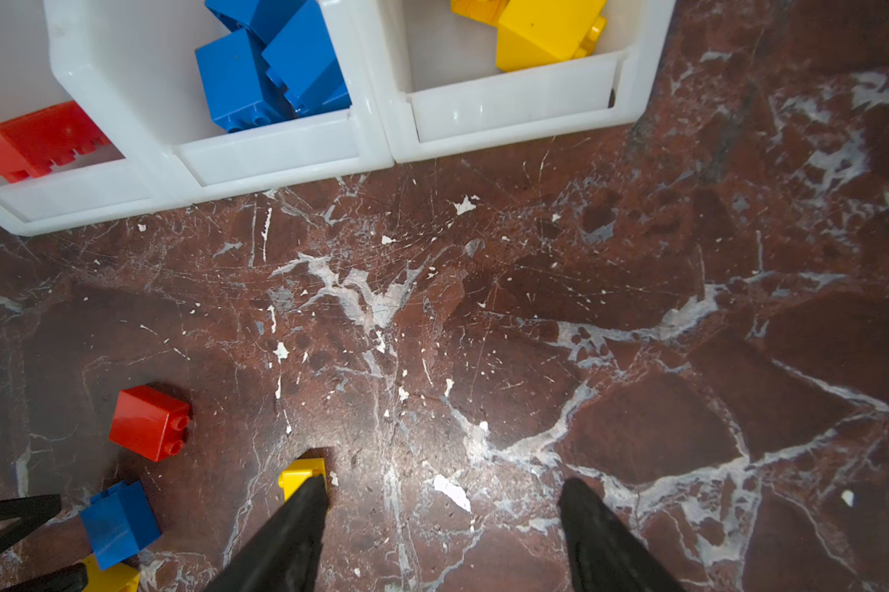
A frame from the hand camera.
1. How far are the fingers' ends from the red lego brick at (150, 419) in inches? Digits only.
8.5
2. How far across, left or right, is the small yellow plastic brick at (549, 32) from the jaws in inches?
2.1 right
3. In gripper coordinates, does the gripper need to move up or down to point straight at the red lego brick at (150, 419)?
down
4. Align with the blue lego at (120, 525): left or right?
left
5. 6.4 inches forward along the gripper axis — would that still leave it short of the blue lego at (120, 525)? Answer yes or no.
no
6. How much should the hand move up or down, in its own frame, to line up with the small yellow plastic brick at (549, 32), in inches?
4.8 up
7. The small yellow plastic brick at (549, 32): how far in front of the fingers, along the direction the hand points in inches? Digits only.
5.1
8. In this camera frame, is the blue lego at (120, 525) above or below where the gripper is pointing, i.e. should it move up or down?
down
